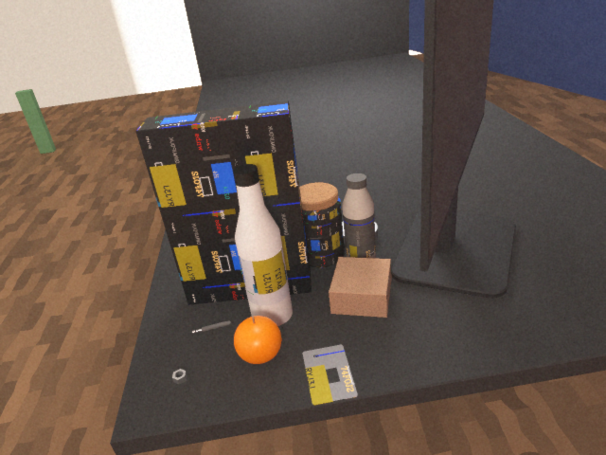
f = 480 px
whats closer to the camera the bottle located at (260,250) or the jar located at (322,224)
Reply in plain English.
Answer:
The bottle is closest.
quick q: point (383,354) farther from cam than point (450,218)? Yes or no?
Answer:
No.
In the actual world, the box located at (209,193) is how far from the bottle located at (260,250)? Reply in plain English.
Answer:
Approximately 10.9 cm.
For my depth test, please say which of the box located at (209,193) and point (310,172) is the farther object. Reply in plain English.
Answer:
That would be point (310,172).
